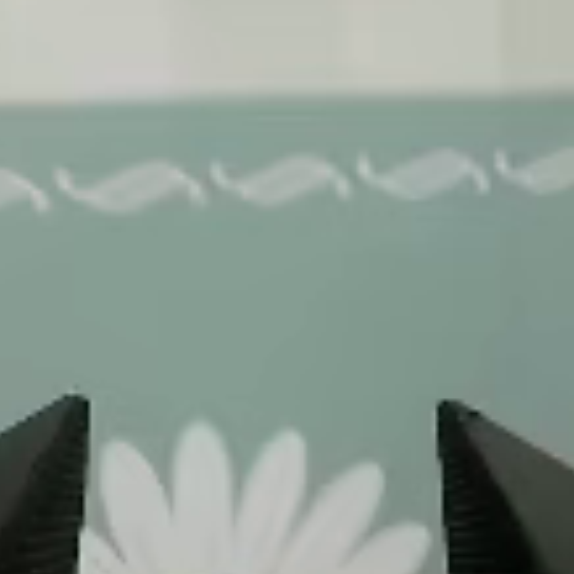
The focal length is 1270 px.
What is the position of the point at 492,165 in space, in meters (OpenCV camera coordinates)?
(0.049, -0.029, 0.302)

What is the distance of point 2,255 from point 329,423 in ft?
0.278

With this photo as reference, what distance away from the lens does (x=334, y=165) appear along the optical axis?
291 millimetres

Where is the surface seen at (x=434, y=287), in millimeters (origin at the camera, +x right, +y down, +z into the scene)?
(35, 0, 301)

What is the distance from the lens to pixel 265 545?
29.7 cm

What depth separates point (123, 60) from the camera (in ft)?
0.901

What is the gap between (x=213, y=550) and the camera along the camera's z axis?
0.293 meters

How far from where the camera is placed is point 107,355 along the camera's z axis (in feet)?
0.924

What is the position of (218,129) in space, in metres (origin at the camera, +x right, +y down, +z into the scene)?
(-0.015, -0.035, 0.283)

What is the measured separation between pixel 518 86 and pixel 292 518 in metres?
0.116

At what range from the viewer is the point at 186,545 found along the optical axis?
0.956 ft

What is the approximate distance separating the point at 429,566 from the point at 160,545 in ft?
0.218

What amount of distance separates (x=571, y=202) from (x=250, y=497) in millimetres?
105

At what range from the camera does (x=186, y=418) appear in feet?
0.946

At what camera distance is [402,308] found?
30.0 centimetres

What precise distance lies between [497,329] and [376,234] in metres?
0.039

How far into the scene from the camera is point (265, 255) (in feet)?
0.948

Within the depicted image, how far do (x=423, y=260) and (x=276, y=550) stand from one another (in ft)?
0.250
